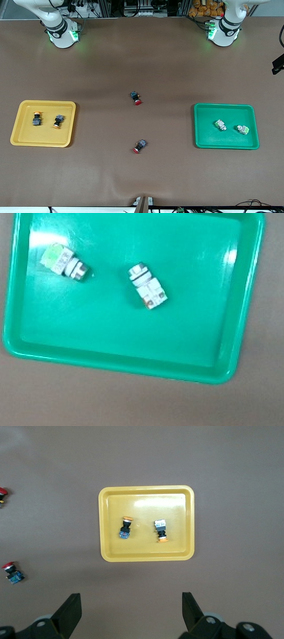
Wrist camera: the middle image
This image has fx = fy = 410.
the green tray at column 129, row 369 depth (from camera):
23.1 in.
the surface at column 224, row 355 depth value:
24.0 in.
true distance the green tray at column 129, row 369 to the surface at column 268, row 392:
8.5 in.
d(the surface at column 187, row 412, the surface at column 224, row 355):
4.1 in.
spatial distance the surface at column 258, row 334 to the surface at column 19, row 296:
13.9 in.
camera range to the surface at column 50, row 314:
23.2 in.
